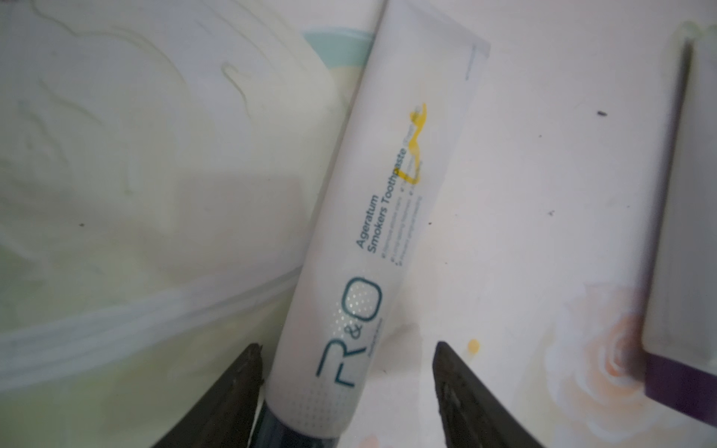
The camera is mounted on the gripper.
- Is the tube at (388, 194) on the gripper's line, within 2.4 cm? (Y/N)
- N
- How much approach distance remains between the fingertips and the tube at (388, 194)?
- about 2 cm
